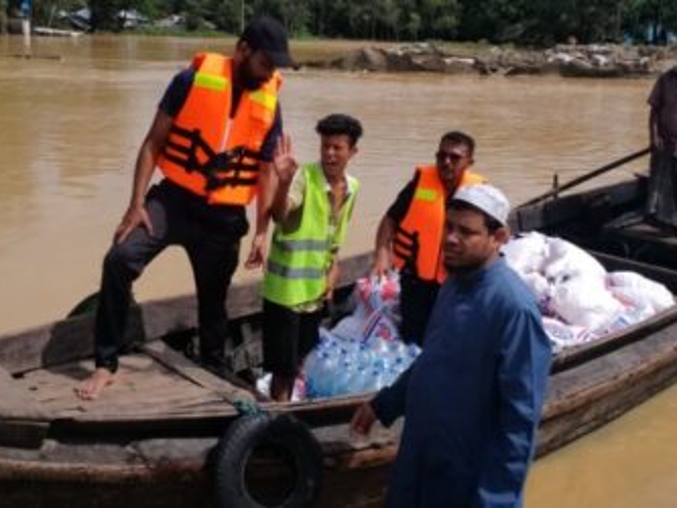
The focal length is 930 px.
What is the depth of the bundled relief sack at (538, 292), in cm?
538.7
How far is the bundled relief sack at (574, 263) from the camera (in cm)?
557.0
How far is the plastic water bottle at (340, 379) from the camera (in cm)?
422.1
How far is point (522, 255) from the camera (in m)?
5.777
